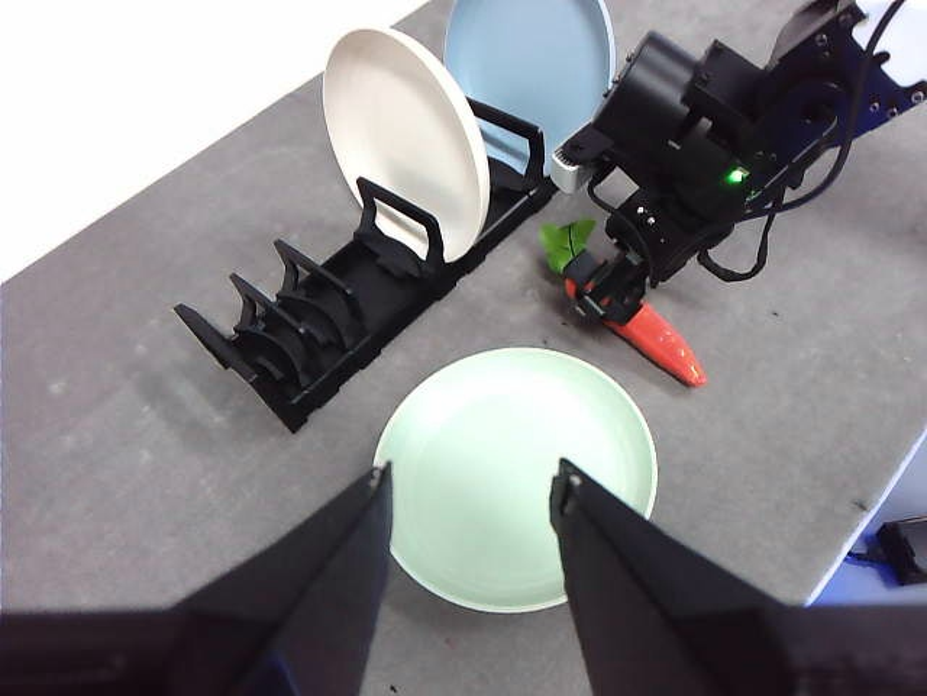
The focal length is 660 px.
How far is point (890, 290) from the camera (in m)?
0.53
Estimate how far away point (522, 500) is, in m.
0.47
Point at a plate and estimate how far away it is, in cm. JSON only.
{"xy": [474, 442], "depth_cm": 50.7}
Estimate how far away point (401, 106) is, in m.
0.56
